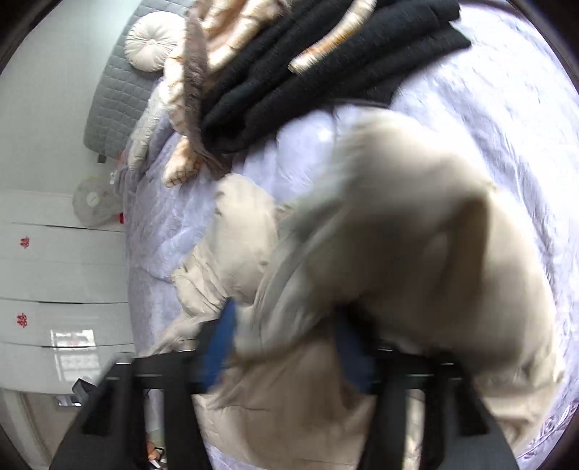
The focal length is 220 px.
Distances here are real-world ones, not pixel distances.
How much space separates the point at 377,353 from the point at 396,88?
24.4 cm

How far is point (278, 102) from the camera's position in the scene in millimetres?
218

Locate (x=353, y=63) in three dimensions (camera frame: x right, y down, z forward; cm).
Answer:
(7.3, -19.0, 16.4)

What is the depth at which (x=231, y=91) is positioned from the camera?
223mm

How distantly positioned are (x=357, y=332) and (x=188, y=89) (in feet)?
0.969

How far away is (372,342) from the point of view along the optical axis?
72mm

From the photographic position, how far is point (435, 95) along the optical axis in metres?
0.141

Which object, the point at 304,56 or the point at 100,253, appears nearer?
the point at 304,56

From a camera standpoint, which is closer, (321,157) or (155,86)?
(321,157)

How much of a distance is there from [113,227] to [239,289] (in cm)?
216.8

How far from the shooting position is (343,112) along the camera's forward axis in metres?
0.207

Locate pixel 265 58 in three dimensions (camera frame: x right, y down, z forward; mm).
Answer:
(-20, -219, 190)

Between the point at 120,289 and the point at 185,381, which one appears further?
the point at 120,289

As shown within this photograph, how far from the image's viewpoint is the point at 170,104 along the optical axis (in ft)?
0.802

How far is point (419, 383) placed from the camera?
0.167 ft

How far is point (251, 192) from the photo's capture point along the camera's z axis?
0.667 feet

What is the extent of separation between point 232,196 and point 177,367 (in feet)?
0.523

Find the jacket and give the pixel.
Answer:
(397, 253)
